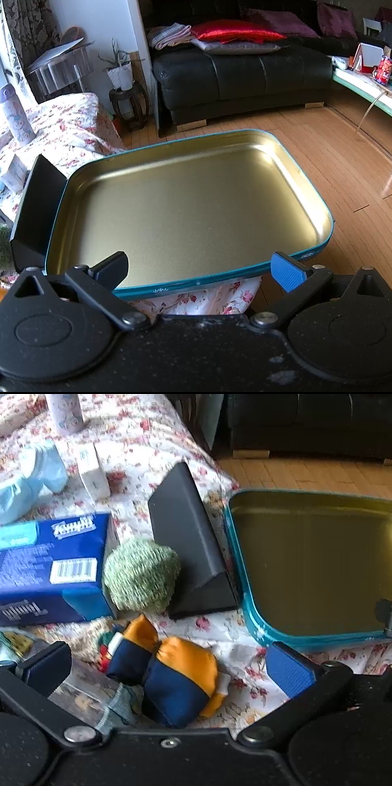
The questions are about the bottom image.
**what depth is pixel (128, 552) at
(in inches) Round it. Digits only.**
9

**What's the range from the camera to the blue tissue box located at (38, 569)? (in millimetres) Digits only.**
232

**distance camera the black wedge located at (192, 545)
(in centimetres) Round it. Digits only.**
26

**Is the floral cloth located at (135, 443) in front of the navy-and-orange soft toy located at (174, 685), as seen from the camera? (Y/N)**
N

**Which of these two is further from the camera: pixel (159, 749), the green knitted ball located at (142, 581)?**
green knitted ball located at (142, 581)

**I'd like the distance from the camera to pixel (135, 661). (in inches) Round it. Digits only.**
8

